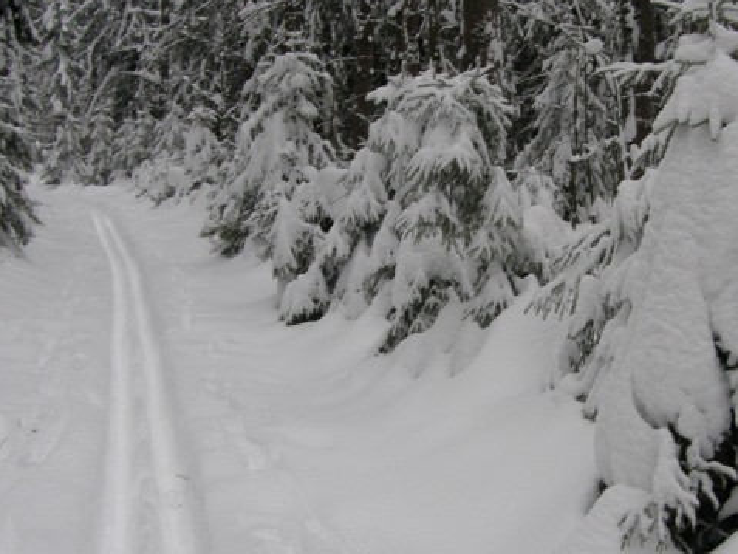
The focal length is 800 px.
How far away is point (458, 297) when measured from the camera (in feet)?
25.9

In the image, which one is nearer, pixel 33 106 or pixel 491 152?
pixel 491 152

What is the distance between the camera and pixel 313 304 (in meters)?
11.0

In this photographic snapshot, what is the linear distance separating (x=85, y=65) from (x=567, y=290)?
122ft

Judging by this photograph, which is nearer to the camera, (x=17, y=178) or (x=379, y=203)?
(x=379, y=203)

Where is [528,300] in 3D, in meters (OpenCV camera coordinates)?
(1.42, 0.21, 6.99)

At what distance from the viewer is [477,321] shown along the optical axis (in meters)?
7.52

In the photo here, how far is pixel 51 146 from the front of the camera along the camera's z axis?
4448cm

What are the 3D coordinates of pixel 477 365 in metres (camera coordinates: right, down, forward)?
(0.95, 0.77, 6.91)

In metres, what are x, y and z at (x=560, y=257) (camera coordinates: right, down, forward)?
(1.42, -0.14, 5.76)

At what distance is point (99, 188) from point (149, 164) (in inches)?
362

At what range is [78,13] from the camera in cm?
3518

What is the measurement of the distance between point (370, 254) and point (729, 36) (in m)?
6.21

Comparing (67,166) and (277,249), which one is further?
(67,166)

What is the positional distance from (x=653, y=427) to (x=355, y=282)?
21.0ft

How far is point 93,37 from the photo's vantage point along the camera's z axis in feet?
118

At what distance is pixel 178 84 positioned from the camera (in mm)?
28414

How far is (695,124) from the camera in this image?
371 cm

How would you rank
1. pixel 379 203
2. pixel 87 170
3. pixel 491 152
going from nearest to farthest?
pixel 491 152, pixel 379 203, pixel 87 170

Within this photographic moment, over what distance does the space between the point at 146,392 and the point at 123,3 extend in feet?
94.2

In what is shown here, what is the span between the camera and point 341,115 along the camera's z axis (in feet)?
60.6

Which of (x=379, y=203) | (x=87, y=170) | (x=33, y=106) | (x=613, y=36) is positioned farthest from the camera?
(x=87, y=170)

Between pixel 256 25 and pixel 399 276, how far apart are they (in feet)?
35.8
